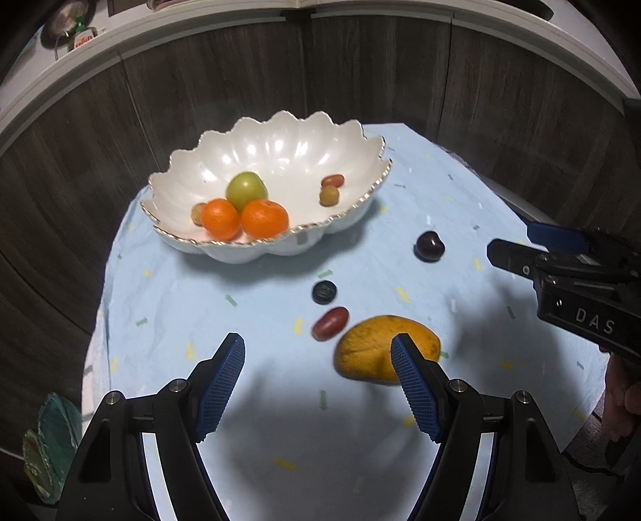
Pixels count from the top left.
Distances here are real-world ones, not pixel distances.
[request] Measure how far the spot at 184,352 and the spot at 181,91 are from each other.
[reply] 47.4 centimeters
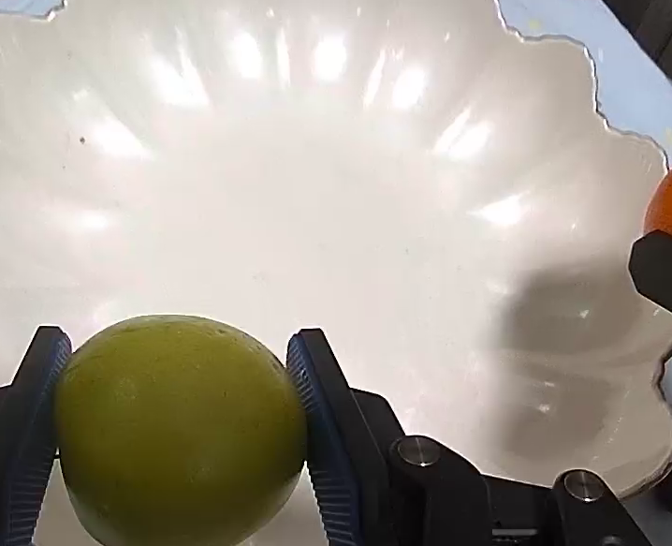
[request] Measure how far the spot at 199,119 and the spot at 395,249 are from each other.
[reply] 10.2 centimeters
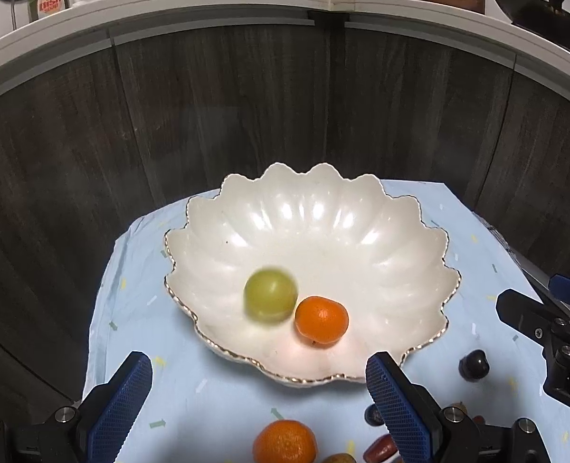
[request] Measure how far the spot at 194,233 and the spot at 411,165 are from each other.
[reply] 46.2 centimeters
